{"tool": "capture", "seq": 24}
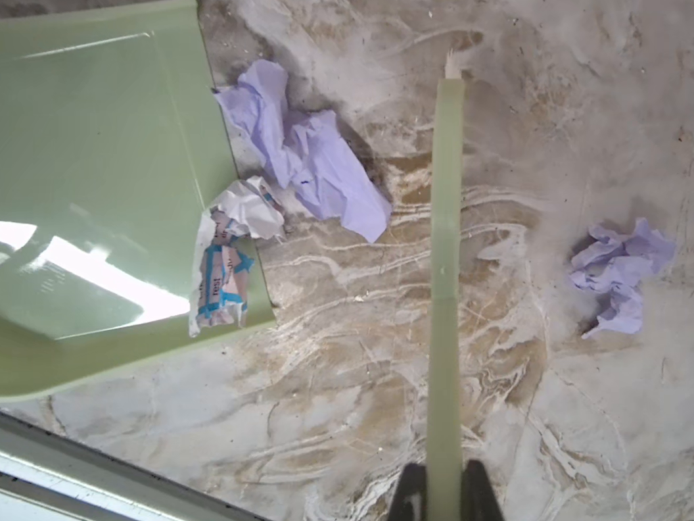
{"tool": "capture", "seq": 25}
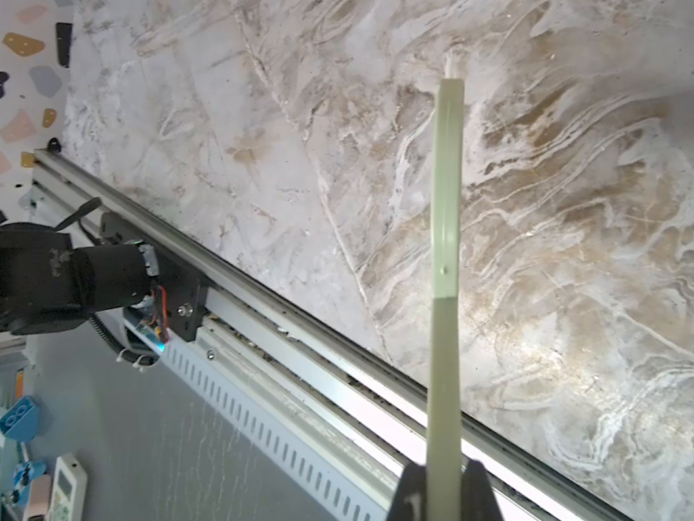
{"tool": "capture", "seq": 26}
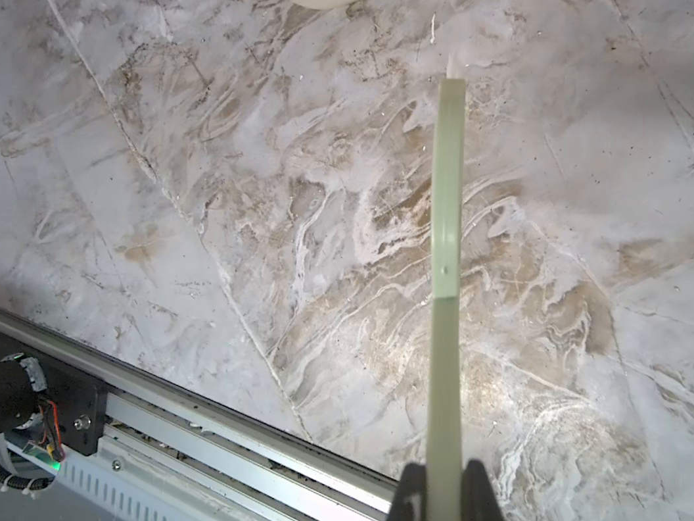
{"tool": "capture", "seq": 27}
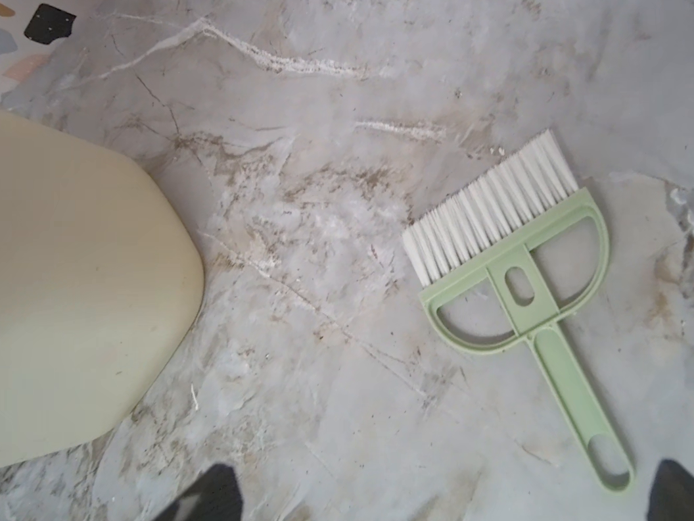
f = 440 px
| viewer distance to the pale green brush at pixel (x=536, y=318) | 22.1 centimetres |
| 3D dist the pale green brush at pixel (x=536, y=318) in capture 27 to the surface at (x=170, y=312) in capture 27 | 25.3 centimetres |
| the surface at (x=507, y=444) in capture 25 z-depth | 29.5 centimetres |
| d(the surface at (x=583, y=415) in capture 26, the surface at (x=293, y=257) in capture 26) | 23.9 centimetres |
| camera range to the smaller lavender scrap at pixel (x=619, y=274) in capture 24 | 22.0 centimetres |
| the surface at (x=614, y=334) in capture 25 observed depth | 23.7 centimetres |
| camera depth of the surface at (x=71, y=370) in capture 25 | 71.2 centimetres |
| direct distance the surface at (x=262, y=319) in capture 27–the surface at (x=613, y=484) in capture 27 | 23.7 centimetres |
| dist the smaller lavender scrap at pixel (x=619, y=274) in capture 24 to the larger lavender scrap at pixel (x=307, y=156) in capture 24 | 17.5 centimetres |
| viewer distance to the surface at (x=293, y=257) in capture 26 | 37.2 centimetres |
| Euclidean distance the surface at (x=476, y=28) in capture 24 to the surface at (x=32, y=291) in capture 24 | 21.9 centimetres |
